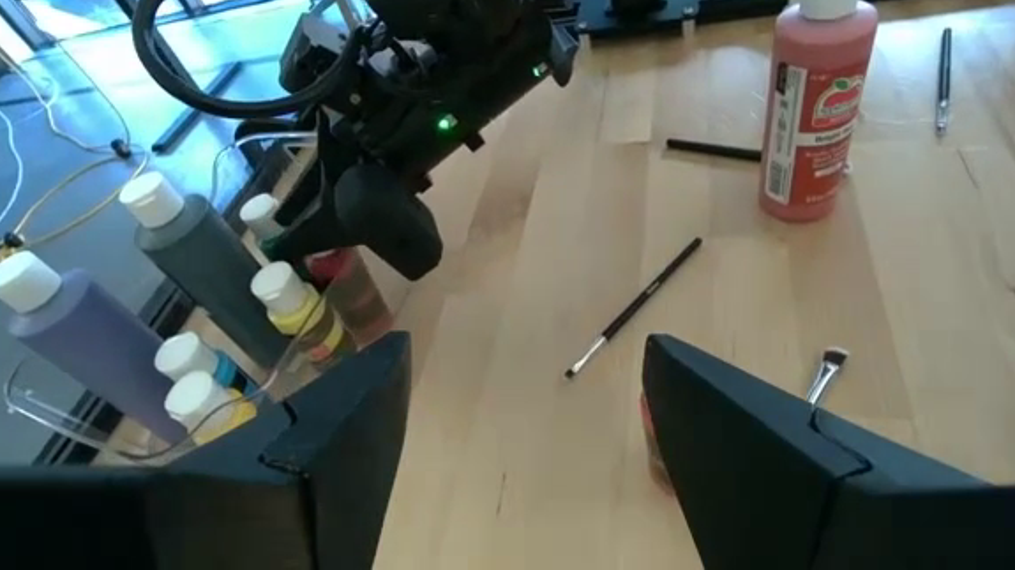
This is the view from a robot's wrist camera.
Prompt: To make the bottle seen at (827,25)'s bounding box enclose the white cap seen at (22,281) as well, do you extend it on the left or right side? Format: JSON
Response: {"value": "left"}

Prompt: Moving a pointer rightward across the image, is the bottle seen at (827,25) reached after the white cap seen at (22,281)? Format: JSON
Response: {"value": "yes"}

